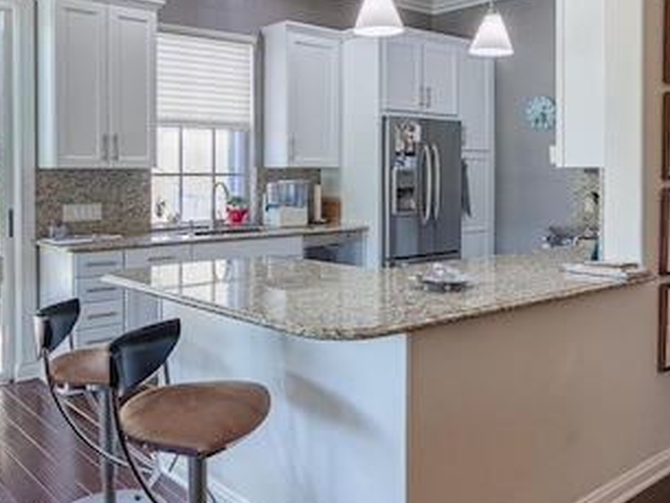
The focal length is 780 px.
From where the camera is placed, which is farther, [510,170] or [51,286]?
[510,170]

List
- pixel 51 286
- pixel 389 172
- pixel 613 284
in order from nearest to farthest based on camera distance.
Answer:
pixel 613 284, pixel 51 286, pixel 389 172

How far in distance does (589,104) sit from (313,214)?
3.24 meters

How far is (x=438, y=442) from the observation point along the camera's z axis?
7.37 feet

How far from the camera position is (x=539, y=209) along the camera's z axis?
6.69 meters

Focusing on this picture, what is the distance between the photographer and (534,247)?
6.69 metres

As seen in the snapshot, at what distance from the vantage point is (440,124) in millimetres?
6520

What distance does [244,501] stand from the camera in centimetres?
288

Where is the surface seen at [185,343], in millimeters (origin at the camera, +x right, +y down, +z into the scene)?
(-621, 389, 3239)

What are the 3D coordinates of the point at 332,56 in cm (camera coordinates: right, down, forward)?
(-1, -157, 646)

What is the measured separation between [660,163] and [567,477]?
140 cm

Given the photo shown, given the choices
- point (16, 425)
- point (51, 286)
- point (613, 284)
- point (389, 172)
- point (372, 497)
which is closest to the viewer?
point (372, 497)

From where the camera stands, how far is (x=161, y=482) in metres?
3.37

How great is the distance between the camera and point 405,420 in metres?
2.15

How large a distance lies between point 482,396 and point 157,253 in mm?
3120

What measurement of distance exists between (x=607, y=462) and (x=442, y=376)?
115cm

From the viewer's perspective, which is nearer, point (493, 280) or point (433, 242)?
point (493, 280)

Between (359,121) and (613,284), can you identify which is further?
(359,121)

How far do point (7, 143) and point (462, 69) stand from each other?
12.2 ft

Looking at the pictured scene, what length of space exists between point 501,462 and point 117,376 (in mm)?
1257

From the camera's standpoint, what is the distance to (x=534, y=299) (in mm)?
2510

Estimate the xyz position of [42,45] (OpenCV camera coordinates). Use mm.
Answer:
(-1832, -1284, 5074)

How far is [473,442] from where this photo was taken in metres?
2.37
